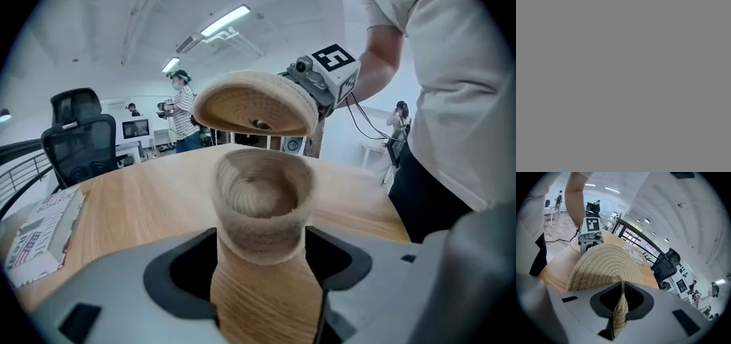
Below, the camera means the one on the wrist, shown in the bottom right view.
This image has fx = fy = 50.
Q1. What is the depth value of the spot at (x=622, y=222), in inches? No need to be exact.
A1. 30 in

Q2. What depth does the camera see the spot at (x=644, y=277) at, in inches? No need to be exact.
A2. 16 in

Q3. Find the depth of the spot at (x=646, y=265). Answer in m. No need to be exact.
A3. 0.61 m

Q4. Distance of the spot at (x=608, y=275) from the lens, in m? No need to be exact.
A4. 0.10 m

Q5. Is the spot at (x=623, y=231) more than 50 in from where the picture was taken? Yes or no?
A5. no

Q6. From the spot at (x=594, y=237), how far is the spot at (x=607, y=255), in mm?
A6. 144 mm

